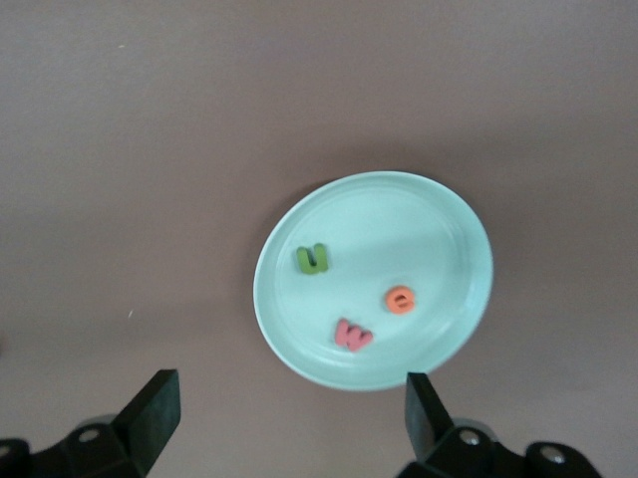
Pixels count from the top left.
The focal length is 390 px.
Q1. Range to the green plate at x=438, y=230?
A1. Close to 322 mm.

Q2. Tell me the distance between the camera and pixel x=272, y=237.
A2. It's roughly 288 mm from the lens.

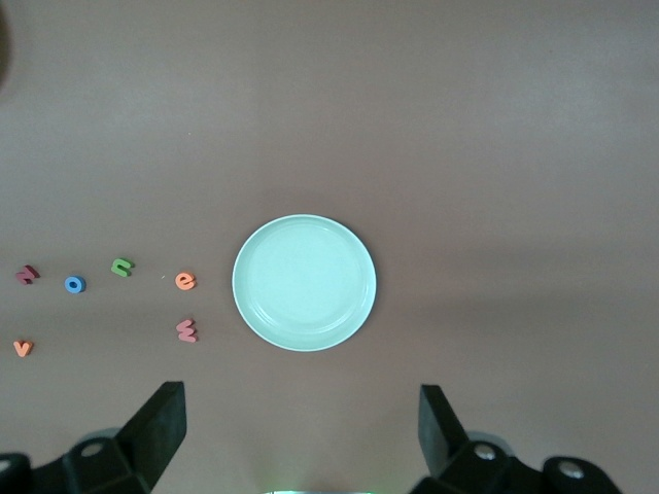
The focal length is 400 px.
Q3. Range to the green plate at x=304, y=283?
A3. Close to 572 mm.

Q4. Tell me the distance between the camera and pixel x=382, y=447.
A4. It's roughly 636 mm from the lens.

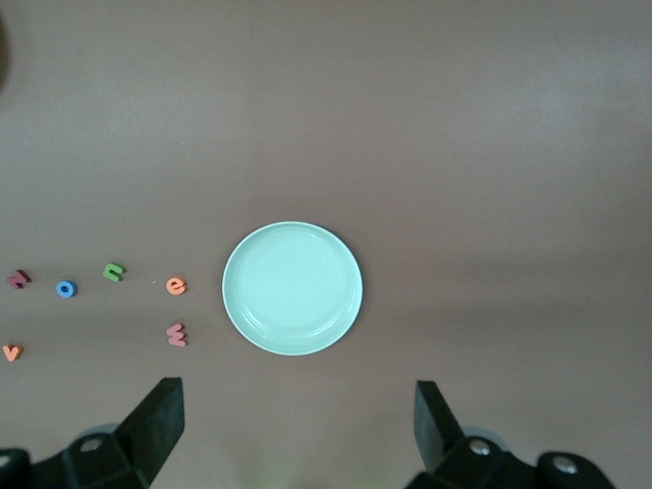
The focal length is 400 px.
Q5. Range to pixel x=50, y=113?
A5. Close to 536 mm.

Q6. Tell me the distance between the camera and the green plate at x=293, y=287.
A6. It's roughly 580 mm from the lens.

